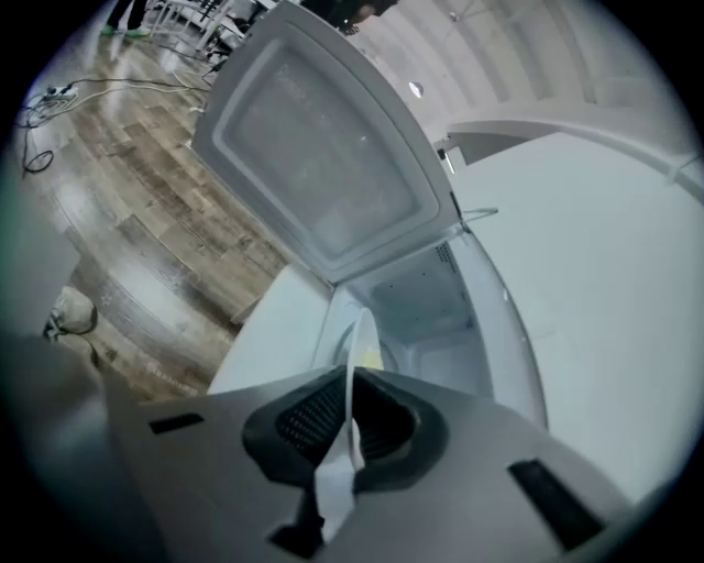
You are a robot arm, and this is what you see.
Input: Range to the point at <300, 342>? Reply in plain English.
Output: The range from the camera to the point at <300, 342> is 23.7 centimetres.
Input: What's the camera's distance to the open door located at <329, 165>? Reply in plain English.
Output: Along the camera's viewing axis, the open door located at <329, 165> is 17.2 centimetres out.
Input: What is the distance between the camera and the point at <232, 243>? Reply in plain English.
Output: The camera is separated from the point at <232, 243> by 58.1 centimetres.
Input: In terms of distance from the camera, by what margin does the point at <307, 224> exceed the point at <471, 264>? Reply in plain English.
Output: The camera's distance to the point at <307, 224> is greater than its distance to the point at <471, 264> by 7.9 centimetres.
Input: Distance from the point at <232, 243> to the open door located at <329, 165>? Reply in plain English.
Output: The point at <232, 243> lies at a distance from the open door located at <329, 165> of about 61.6 centimetres.
